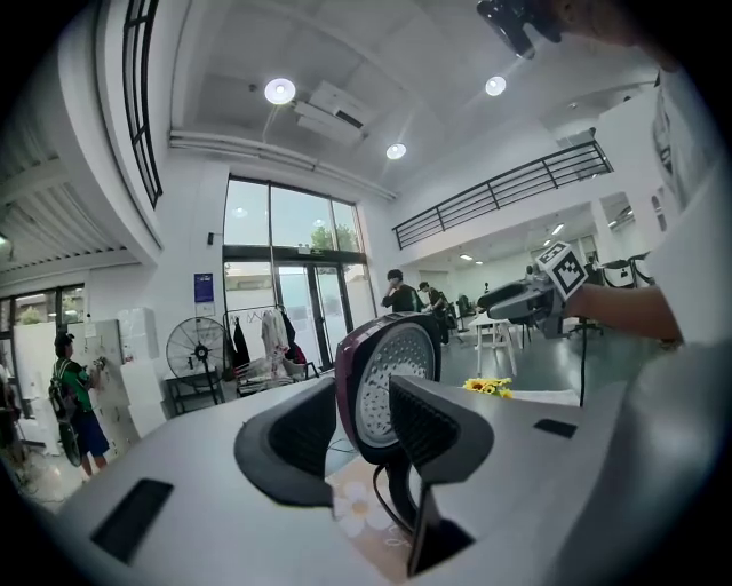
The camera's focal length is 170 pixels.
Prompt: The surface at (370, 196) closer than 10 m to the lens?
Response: yep

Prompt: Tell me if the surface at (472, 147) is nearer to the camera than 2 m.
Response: nope

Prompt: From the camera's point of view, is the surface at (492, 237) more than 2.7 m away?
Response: yep

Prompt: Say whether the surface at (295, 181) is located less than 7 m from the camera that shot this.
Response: yep

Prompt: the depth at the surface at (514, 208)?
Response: 3.00 m

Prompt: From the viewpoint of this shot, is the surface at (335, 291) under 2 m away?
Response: nope

